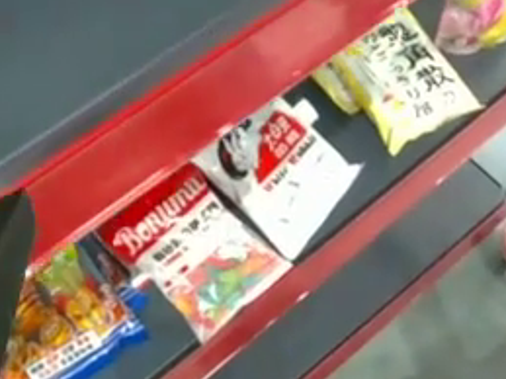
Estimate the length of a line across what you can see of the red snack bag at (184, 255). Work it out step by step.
Real size ≈ 10.7 cm
Opposite edges: (156, 283), (230, 213)
Apparent size = sqrt((230 - 156)^2 + (283 - 213)^2) = 102 px
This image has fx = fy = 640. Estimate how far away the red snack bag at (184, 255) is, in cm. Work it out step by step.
Depth = focal length * real size / apparent size = 640 * 10.7 / 102 = 67.1 cm
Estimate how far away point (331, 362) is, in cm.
108.1
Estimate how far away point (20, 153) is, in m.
0.277
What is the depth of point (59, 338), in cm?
63.5
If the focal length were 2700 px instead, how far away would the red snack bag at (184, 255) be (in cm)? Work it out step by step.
Depth = focal length * real size / apparent size = 2700 * 10.7 / 102 = 283.2 cm
